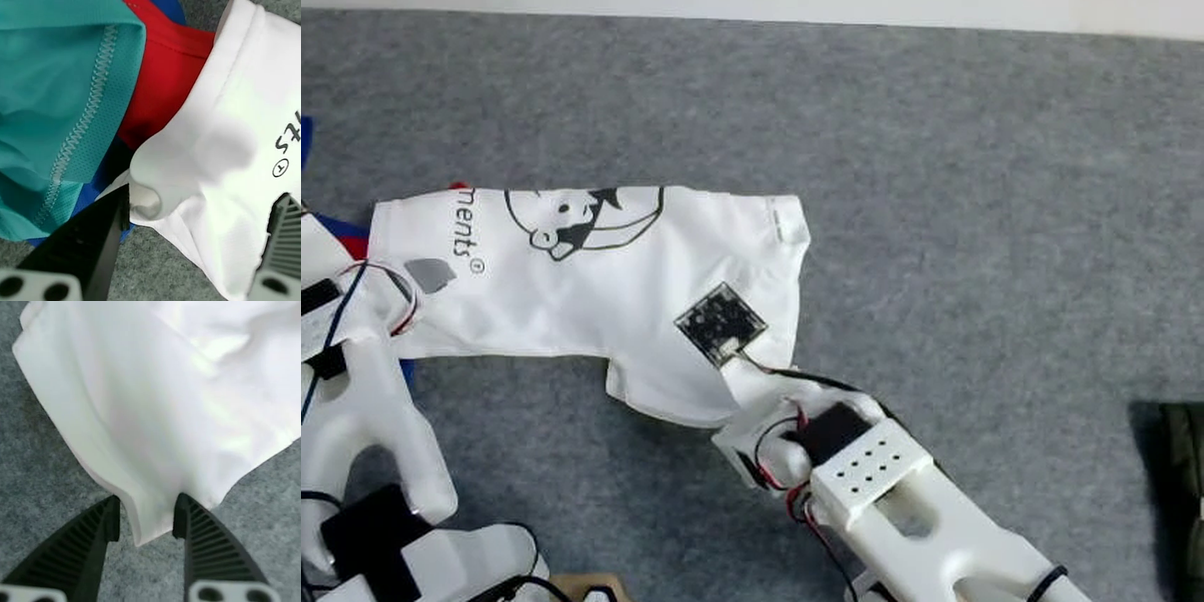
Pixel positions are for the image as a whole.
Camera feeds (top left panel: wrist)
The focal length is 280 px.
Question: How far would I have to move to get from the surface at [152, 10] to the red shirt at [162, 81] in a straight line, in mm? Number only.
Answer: 31

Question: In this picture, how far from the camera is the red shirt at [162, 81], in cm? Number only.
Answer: 11.8

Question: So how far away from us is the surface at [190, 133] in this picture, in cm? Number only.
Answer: 12.5

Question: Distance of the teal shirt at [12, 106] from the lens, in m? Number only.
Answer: 0.123

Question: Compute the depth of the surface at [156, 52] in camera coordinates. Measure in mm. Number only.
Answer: 117

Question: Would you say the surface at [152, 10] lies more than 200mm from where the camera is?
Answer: No.

